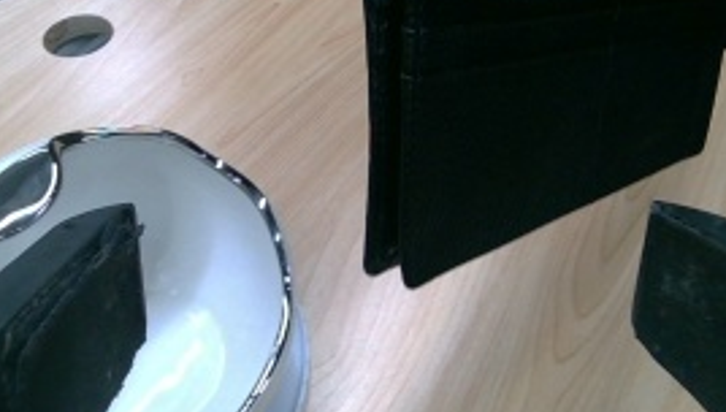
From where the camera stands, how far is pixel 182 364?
25.5 cm

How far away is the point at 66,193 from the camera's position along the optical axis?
20.3 cm

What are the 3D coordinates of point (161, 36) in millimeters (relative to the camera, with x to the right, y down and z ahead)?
(-146, -122, 413)

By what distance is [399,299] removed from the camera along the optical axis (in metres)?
0.301

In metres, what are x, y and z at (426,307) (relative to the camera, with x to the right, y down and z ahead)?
(0.031, 0.051, 0.299)

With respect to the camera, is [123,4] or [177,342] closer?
[177,342]

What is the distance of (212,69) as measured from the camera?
39.6 centimetres

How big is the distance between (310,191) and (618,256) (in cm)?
17.2

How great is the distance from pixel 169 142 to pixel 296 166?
0.132 metres

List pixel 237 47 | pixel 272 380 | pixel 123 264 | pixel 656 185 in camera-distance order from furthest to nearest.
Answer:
1. pixel 237 47
2. pixel 656 185
3. pixel 272 380
4. pixel 123 264

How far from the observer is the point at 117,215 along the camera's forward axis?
89 mm

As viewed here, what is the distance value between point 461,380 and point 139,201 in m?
0.165

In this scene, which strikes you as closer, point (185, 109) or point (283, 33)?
point (185, 109)

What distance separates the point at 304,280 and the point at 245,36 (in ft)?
0.676

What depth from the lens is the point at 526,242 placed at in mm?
326

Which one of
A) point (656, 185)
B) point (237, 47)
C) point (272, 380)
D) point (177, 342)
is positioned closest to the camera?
point (272, 380)

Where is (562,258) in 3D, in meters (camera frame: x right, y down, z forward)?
(0.106, 0.028, 0.322)

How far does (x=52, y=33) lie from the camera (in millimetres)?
408

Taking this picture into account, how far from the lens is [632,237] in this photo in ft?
1.095

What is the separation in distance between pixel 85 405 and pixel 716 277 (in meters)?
0.085

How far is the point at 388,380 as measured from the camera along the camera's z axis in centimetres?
27.4

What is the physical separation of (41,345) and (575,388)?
0.857 feet

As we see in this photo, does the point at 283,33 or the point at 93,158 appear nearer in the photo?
the point at 93,158
